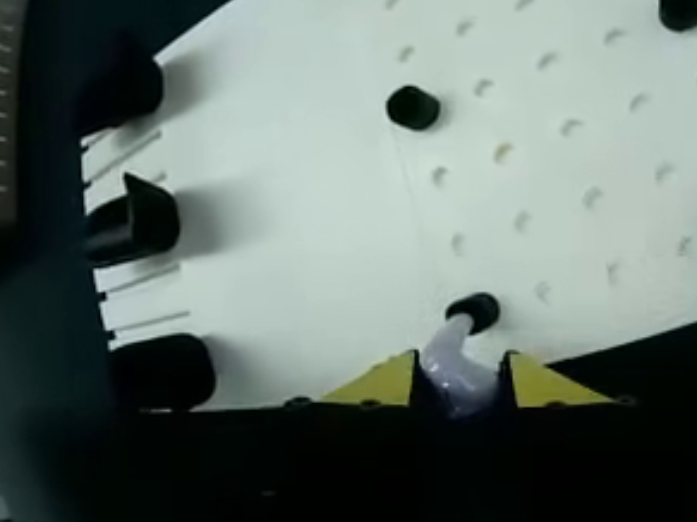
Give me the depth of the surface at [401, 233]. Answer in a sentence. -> I'd say 0.151 m.
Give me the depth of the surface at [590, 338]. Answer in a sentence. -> I'd say 0.124 m.
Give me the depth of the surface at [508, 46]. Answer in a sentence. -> I'd say 0.127 m.
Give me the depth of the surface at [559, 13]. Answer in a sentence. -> I'd say 0.118 m.
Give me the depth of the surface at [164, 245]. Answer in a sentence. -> I'd say 0.193 m.
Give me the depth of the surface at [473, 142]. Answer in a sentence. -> I'd say 0.136 m.
